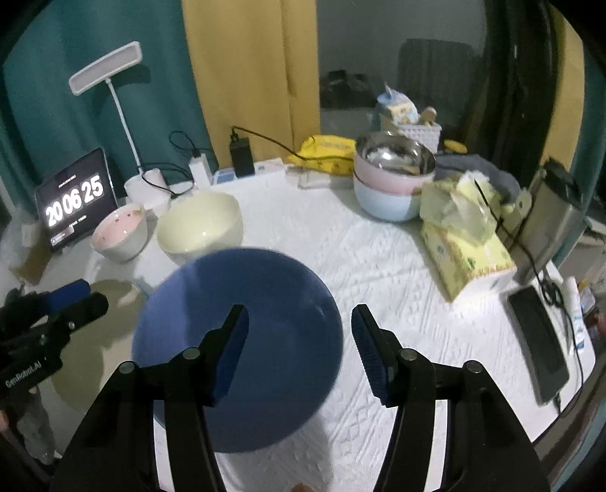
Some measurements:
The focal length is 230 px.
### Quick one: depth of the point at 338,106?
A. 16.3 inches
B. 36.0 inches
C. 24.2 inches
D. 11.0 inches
C. 24.2 inches

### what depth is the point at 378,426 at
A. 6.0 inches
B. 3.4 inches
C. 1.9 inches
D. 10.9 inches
A. 6.0 inches

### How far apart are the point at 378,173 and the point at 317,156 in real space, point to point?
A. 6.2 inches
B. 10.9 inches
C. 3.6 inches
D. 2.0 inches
A. 6.2 inches

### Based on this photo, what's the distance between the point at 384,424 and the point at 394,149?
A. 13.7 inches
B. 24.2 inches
A. 13.7 inches

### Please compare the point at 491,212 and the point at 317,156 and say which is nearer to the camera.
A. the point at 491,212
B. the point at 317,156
A. the point at 491,212

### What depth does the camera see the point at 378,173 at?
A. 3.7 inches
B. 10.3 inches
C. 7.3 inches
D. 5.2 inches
B. 10.3 inches

